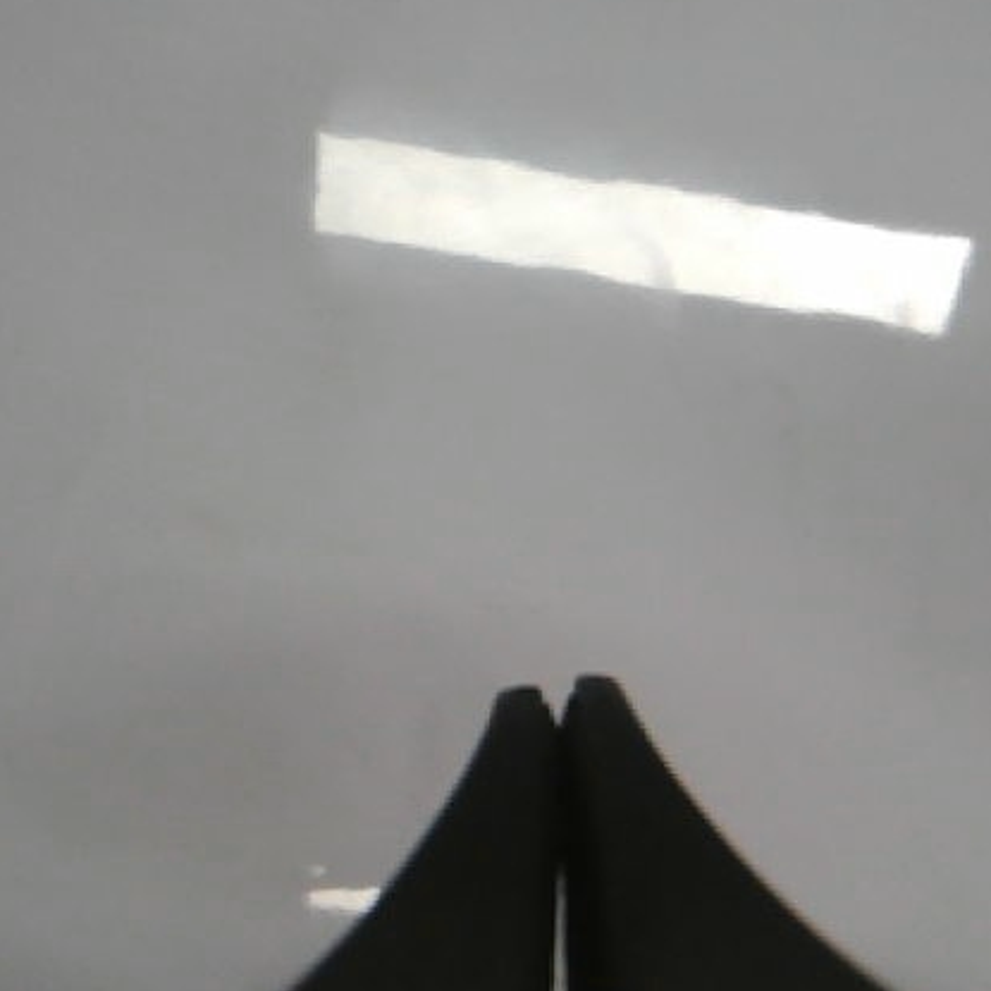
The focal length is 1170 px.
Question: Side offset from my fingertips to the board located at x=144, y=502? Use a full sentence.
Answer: Seen from the wrist camera, the board located at x=144, y=502 is offset from the fingertips by 2.7 inches left.

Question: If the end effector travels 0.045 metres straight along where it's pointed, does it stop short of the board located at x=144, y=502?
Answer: yes

